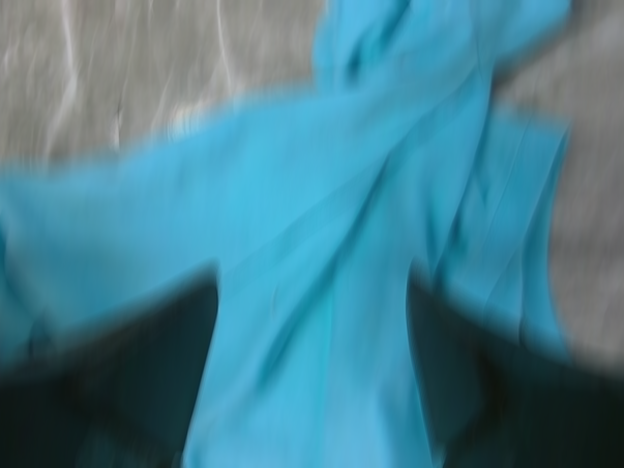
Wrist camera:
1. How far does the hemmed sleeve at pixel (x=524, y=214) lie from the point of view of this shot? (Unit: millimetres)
Approximately 189 mm
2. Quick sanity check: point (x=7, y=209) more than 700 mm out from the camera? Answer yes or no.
No
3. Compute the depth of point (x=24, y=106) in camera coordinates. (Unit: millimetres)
Approximately 286 mm
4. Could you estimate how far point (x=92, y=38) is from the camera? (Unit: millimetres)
Approximately 261 mm
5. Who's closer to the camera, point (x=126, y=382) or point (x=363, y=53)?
Point (x=126, y=382)
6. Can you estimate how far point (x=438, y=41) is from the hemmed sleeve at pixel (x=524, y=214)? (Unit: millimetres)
Approximately 89 mm
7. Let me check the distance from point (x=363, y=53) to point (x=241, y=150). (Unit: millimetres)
Approximately 85 mm
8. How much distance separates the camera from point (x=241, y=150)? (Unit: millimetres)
Approximately 232 mm
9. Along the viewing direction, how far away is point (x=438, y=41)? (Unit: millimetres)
Approximately 176 mm
